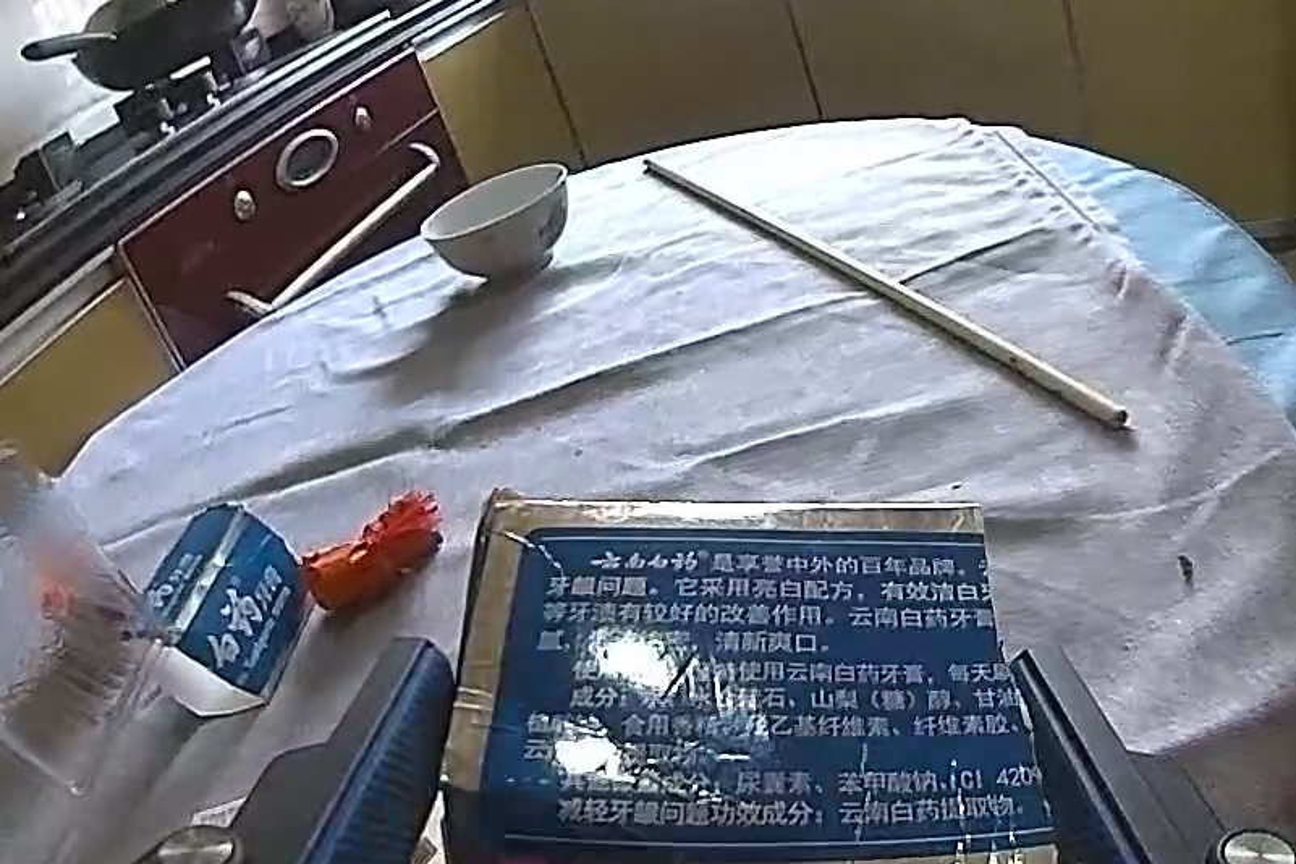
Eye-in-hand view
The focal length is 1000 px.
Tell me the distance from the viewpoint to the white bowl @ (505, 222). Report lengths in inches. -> roughly 26.4 in
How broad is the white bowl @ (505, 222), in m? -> roughly 0.098 m
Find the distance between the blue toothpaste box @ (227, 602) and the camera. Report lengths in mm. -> roughly 401 mm
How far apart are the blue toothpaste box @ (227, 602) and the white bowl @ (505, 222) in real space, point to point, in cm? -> roughly 34.9 cm
